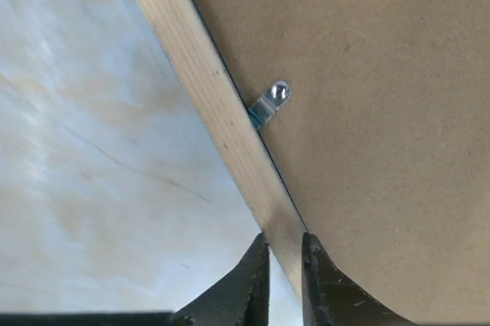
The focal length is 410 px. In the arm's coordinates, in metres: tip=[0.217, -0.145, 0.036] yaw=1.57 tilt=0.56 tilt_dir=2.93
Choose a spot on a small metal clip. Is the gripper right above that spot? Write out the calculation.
Small metal clip: at (273, 97)
Where the gripper would land: (284, 234)
Gap right in the picture ~ -0.003 m
Gap up in the picture ~ 0.050 m
Picture right, in the arm's axes = (cos(yaw), sin(yaw)) = (cos(1.57), sin(1.57)) = (0.001, 1.000)
Picture up, in the arm's axes = (-sin(yaw), cos(yaw)) = (-1.000, 0.001)
Move = gap right * picture right + gap up * picture up = -0.003 * (0.001, 1.000) + 0.050 * (-1.000, 0.001) = (-0.050, -0.003) m
Target = tip + move = (0.217, -0.145) + (-0.050, -0.003) = (0.167, -0.148) m
Distance to move = sqrt((-0.050)**2 + (-0.003)**2) = 0.050 m
Lined up (within 0.02 m)? 0.050 >= 0.02, so no
